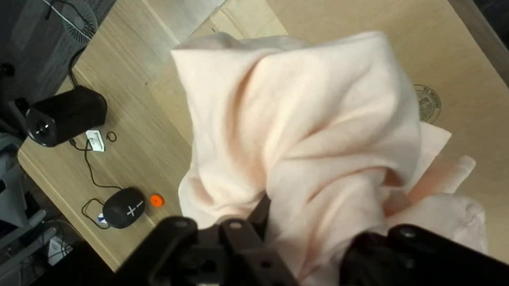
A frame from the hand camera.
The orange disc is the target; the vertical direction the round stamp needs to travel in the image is down.
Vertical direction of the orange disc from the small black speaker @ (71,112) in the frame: down
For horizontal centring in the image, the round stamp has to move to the left.
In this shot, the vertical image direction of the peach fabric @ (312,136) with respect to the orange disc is up.
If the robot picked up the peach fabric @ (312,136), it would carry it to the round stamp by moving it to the right in the frame.
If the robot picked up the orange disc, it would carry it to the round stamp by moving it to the right in the frame.
